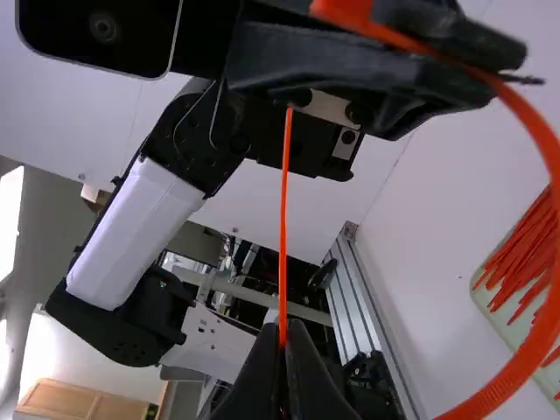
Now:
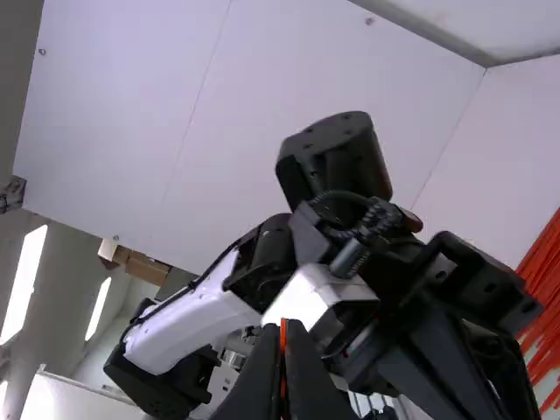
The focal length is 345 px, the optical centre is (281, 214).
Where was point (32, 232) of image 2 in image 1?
[8, 174]
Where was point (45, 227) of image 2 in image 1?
[21, 169]
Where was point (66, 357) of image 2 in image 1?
hidden
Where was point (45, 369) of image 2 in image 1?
[42, 308]
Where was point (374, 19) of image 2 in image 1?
out of view
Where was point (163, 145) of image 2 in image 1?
hidden
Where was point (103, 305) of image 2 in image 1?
hidden
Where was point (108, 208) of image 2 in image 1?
[68, 143]
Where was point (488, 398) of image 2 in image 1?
moved
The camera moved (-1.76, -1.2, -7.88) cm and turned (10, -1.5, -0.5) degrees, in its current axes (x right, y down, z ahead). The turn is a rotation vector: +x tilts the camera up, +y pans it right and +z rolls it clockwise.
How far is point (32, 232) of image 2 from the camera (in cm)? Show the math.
In image 1: (8, 174)
Lens distortion: small
Corrected for the turn = (8, 174) rotated by (-10, 1.5, 0.5) degrees = (24, 232)
Parallax in x = 24 − 32 = -8 px, too small to triangulate
Depth by eye ≈ 290.5 cm
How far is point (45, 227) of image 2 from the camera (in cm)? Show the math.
In image 1: (21, 169)
Lens distortion: small
Corrected for the turn = (21, 169) rotated by (-10, 1.5, 0.5) degrees = (37, 228)
Parallax in x = 37 − 45 = -8 px, too small to triangulate
Depth by eye ≈ 299.1 cm
